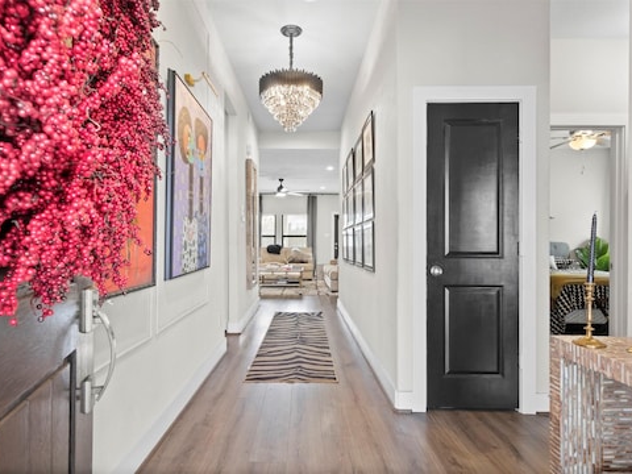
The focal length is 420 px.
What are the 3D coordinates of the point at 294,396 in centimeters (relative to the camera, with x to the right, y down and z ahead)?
(-15, 113, 298)

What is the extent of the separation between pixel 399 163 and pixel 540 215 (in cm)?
99

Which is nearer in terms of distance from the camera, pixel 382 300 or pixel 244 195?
pixel 382 300

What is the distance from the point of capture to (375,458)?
2161 mm

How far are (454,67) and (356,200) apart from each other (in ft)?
7.69

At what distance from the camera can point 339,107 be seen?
586 cm

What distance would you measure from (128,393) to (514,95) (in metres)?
2.89

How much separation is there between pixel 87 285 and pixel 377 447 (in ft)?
6.11

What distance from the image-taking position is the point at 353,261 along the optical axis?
5.31 metres

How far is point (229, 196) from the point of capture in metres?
4.71

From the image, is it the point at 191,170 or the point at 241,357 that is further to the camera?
the point at 241,357

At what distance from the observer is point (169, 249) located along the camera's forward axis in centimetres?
238

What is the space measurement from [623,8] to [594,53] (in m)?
0.51

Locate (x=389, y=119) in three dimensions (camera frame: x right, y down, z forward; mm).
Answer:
(533, -864, 3136)

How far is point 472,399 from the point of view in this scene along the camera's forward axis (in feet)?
9.33

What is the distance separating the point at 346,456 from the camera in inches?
85.8

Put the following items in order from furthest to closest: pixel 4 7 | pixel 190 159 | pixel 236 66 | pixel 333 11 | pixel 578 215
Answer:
1. pixel 578 215
2. pixel 236 66
3. pixel 333 11
4. pixel 190 159
5. pixel 4 7

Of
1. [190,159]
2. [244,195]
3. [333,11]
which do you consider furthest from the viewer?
[244,195]

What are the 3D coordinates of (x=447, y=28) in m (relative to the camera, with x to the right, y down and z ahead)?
(0.86, -1.38, 2.84)

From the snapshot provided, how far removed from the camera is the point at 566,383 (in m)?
1.68

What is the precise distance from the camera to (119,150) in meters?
0.74

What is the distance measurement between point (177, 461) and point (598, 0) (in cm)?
404
